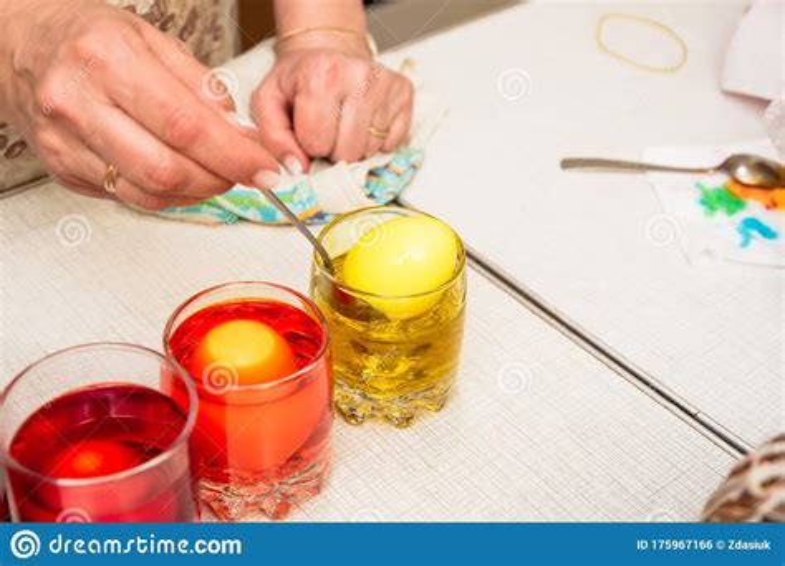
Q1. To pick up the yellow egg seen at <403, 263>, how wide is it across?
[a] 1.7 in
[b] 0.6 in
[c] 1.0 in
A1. [a] 1.7 in

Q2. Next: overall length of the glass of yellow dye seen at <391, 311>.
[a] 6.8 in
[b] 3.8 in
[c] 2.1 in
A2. [b] 3.8 in

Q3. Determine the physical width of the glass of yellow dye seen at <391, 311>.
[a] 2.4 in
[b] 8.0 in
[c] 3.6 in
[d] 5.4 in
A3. [a] 2.4 in

